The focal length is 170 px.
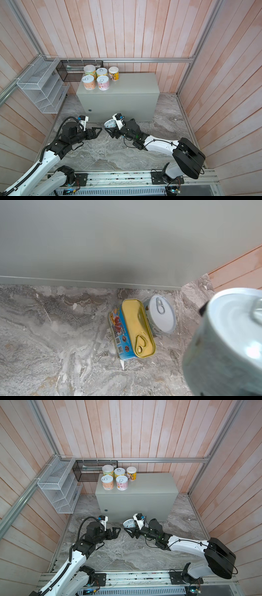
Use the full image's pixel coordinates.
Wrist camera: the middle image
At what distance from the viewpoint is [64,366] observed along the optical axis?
9.38 inches

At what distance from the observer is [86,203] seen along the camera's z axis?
0.534 ft

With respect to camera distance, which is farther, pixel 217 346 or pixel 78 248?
pixel 78 248

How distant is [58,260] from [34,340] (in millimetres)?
112

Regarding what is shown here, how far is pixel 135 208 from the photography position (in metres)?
0.189

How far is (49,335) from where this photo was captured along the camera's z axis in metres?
0.241

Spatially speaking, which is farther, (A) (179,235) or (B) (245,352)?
(A) (179,235)

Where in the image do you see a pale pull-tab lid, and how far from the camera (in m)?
(161,315), 0.338 m

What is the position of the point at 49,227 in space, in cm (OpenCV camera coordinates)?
(-8.5, -6.8, 17.2)

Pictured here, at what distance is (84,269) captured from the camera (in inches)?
10.37

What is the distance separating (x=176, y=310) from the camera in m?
0.493

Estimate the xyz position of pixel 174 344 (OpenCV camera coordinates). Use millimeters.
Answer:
(108, 111, 432)

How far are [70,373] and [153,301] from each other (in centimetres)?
19.3

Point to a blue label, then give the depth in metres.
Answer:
[132, 329], 0.291 metres

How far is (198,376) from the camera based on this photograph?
5.13 inches

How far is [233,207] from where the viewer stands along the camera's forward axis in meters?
0.245

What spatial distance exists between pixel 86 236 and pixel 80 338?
153 millimetres

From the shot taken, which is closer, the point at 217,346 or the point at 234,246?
the point at 217,346

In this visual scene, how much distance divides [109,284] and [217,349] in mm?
258
